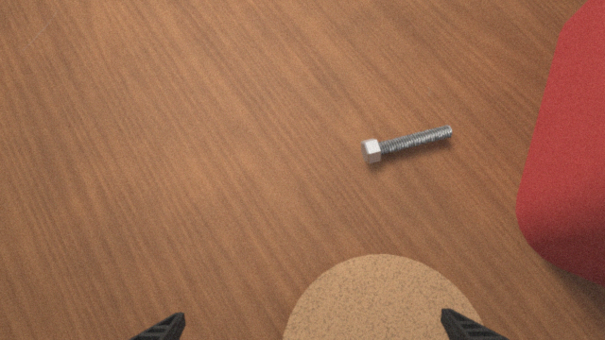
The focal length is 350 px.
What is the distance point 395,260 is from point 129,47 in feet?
0.704

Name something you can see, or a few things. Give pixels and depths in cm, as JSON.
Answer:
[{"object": "bolt", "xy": [406, 142], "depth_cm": 20.1}]

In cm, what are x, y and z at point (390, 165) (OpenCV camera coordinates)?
(5.2, -0.3, 20.6)

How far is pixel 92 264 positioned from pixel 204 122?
0.100 metres

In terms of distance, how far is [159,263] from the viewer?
188 millimetres

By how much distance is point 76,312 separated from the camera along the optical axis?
0.180 m

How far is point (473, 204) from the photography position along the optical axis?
198 millimetres

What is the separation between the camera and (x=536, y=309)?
181mm

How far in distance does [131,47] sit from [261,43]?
8.6cm

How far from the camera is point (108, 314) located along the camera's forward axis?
18.0cm

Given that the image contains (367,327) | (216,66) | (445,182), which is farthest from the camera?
(216,66)

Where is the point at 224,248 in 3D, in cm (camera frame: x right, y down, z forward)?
(-4.2, 4.3, 19.0)

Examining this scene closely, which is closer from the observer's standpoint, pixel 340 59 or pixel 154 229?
pixel 154 229

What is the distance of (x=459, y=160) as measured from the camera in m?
0.207

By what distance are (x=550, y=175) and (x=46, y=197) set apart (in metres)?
0.272

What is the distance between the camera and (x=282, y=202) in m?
0.199

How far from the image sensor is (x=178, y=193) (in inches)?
7.89
